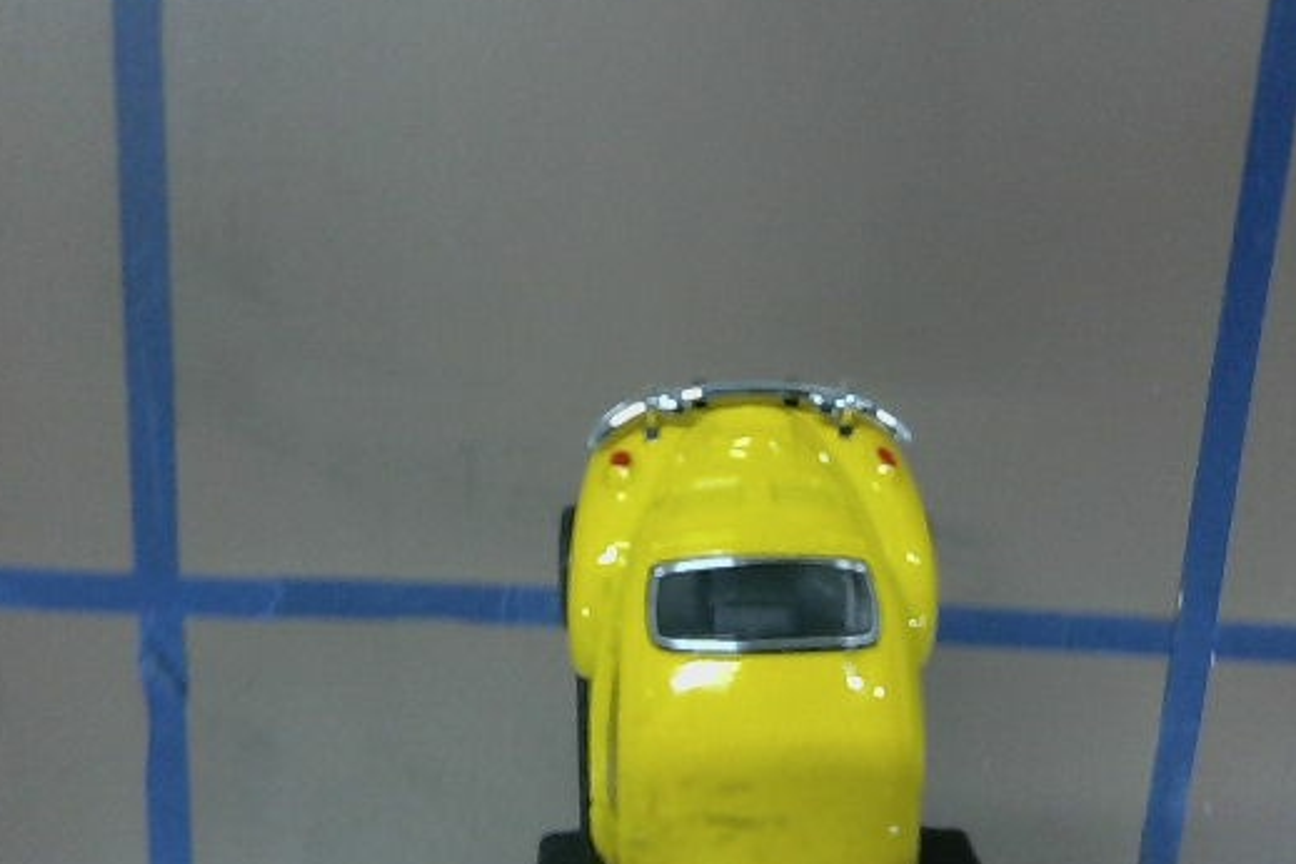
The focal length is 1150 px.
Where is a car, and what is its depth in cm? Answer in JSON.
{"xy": [747, 543], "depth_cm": 14.4}
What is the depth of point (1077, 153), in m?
0.253
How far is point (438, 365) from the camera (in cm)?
25.6
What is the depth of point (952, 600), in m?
0.272
